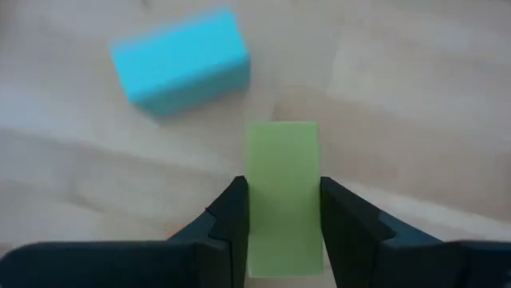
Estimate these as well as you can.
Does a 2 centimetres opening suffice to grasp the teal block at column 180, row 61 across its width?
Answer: Nope.
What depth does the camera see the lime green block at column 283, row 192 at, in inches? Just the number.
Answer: 4.1
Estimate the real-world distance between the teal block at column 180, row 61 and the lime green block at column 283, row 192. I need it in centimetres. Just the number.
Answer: 7.7
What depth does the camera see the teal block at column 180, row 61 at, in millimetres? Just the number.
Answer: 121
